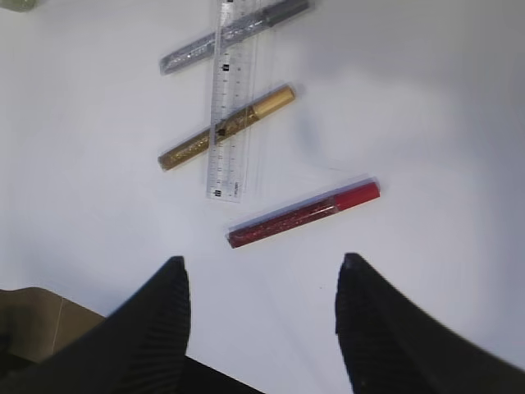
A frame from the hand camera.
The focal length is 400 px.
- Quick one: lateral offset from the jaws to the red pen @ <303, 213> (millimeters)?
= 37 right
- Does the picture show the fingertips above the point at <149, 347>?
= Yes.
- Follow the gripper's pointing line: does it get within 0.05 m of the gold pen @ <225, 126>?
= Yes.
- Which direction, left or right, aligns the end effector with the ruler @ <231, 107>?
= left
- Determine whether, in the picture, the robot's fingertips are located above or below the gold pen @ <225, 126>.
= Below.
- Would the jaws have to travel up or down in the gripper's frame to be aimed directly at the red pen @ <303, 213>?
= down
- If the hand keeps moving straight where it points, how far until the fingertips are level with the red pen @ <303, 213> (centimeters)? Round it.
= 18
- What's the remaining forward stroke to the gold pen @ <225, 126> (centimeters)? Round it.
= 21
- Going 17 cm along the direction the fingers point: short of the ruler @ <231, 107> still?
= Yes.
